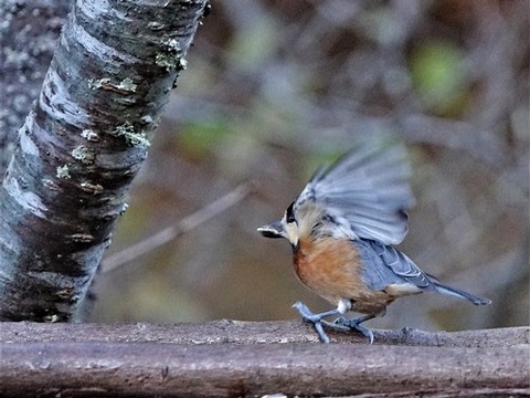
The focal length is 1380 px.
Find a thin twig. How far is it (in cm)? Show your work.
Pixel: (178, 228)
Edges: (102, 270), (254, 186)
Span in pixels = sqrt((254 - 102)**2 + (270 - 186)**2) = 174 px
Physical span ~ 10.2 cm
Depth = focal length * physical span / span in pixels = 1380 * 10.2 / 174 = 80.9 cm
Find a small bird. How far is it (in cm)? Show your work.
Pixel: (357, 238)
Edges: (354, 147), (370, 342)
Span in pixels = sqrt((370 - 354)**2 + (342 - 147)**2) = 196 px
Physical span ~ 9.4 cm
Depth = focal length * physical span / span in pixels = 1380 * 9.4 / 196 = 66.2 cm
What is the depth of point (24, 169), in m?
0.596
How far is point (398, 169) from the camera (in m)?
0.606
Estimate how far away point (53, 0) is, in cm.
69.6
